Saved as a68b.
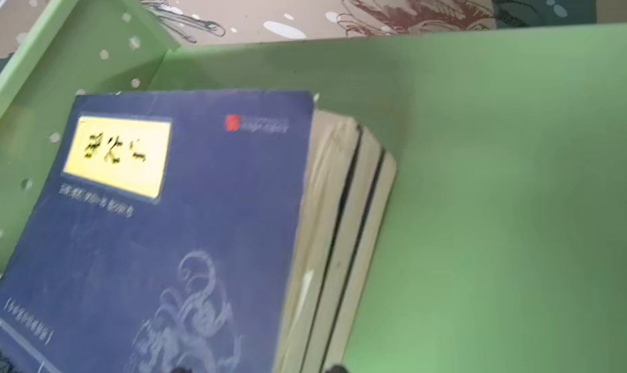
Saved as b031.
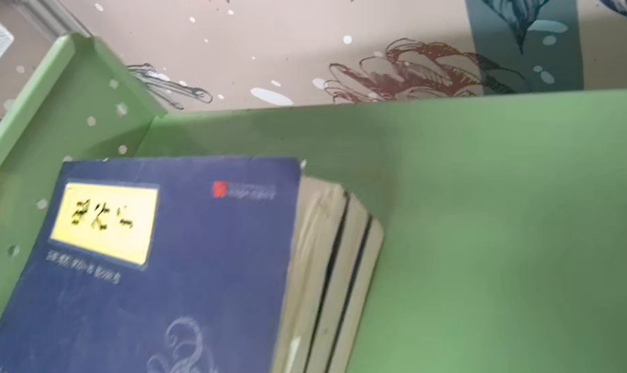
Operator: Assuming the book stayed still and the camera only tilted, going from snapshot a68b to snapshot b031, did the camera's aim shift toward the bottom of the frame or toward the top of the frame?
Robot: toward the top of the frame
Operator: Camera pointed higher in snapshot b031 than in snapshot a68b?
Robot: yes
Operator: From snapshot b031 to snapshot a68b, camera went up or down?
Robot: down
